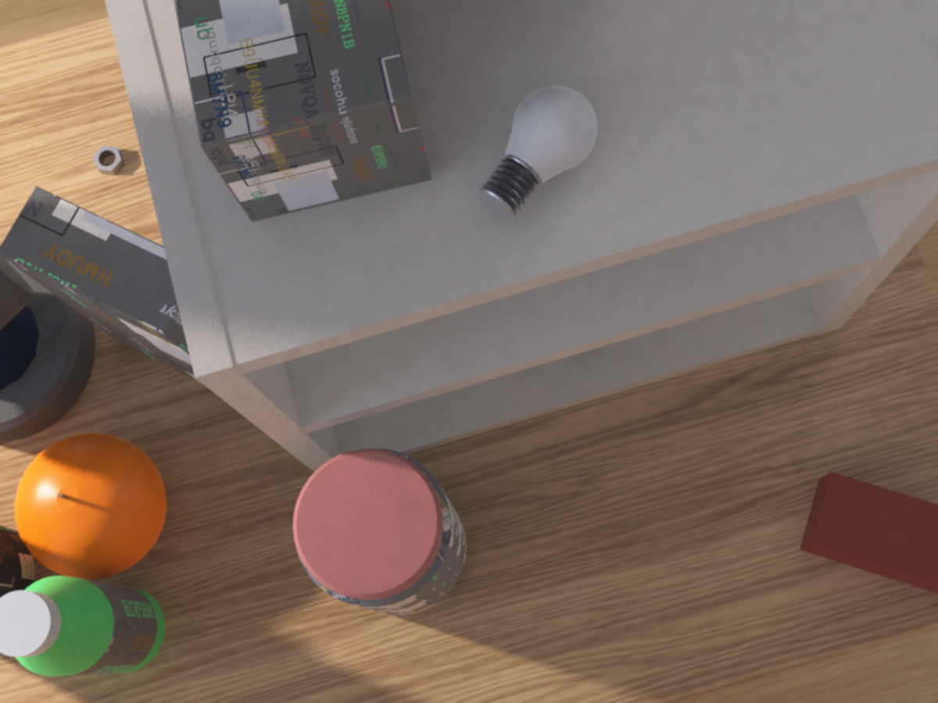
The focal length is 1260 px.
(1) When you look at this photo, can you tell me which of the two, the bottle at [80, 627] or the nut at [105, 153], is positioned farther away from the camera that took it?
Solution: the nut
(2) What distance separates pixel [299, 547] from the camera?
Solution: 58.5 cm
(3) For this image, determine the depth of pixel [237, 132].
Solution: 40.8 cm
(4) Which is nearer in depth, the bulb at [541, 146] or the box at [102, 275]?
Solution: the bulb
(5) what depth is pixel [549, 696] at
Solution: 70.3 cm
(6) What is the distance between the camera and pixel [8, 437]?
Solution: 74.1 cm
